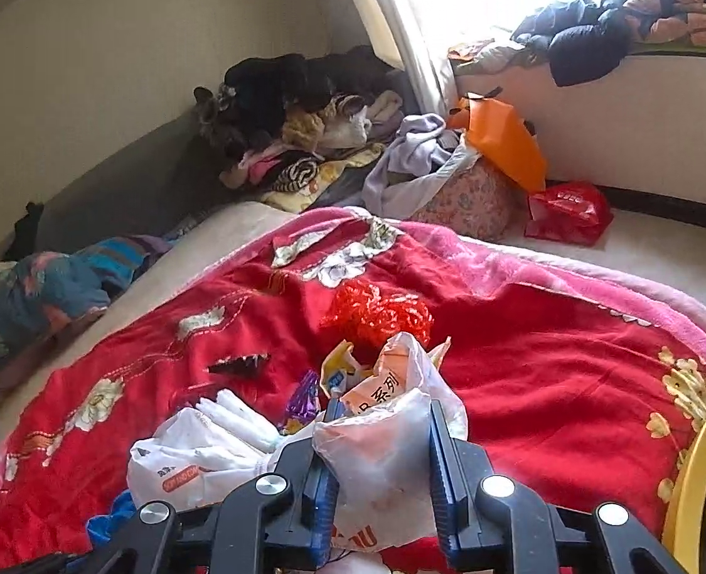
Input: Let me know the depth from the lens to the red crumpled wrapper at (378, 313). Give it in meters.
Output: around 0.302 m
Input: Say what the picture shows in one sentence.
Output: A two-jawed gripper holds a whitish plastic bag above a bed with a red floral cover, where other bags and wrappers are lying.
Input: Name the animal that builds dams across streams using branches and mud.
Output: The beaver builds dams across streams using branches and mud.
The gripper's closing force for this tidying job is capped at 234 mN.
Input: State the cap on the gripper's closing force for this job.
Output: The closing force is capped at 234 mN.
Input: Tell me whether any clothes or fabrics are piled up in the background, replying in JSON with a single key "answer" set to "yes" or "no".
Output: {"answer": "yes"}
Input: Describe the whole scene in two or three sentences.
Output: This is a cluttered bedroom with a bright window at the upper right and heaps of clothes and fabrics near the far wall. A red blanket with pale flowers and a pink edge covers much of the bed, and plastic bags and wrappers are scattered on it. A dark gripper reaches in from the bottom of the view.
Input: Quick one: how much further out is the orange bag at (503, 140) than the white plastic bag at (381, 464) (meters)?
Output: around 1.253 m
